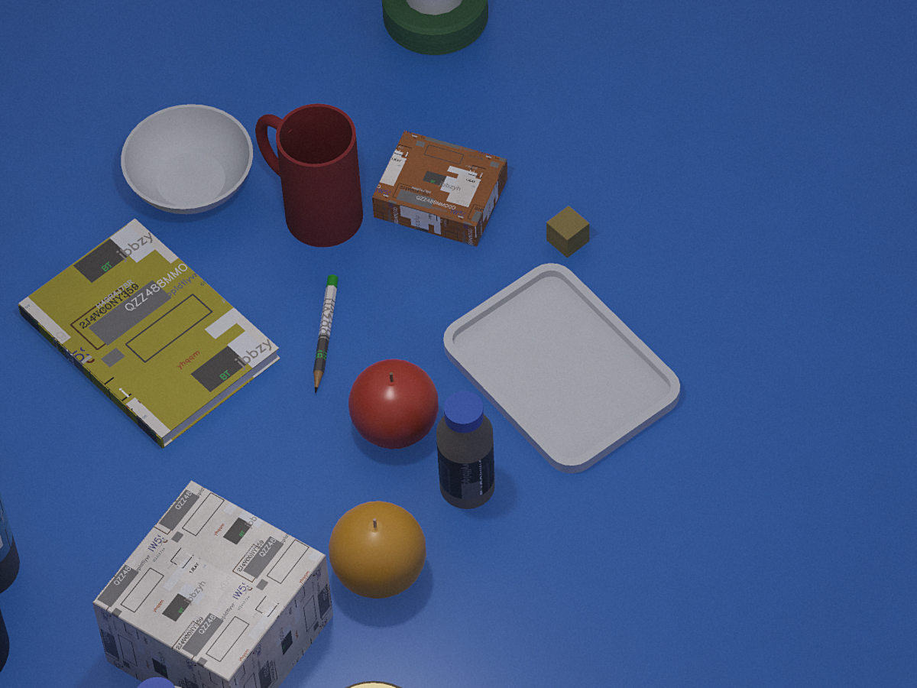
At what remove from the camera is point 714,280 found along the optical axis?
8.540 feet

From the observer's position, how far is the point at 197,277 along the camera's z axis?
8.533 feet

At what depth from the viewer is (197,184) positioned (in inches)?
105.09

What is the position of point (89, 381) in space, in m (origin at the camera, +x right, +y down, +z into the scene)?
(-0.300, 0.030, 2.564)

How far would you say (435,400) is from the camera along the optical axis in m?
2.492

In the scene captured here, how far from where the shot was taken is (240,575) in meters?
2.350

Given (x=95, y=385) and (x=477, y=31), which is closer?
(x=95, y=385)

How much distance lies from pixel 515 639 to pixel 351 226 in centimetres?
40.8

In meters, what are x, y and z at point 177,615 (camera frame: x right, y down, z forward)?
(-0.207, 0.201, 2.331)

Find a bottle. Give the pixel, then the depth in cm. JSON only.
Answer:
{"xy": [465, 452], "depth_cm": 241.9}

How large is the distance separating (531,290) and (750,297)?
0.180 metres

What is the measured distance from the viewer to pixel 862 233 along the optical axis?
2626 millimetres

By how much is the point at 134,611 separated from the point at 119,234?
0.414 meters

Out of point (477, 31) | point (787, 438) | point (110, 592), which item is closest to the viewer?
point (110, 592)

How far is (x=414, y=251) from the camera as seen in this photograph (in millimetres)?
2628

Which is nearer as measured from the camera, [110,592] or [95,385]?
[110,592]

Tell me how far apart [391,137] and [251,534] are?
1.537ft

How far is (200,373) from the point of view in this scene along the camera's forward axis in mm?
2546

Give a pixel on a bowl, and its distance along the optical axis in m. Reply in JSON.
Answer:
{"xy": [187, 158], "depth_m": 2.685}
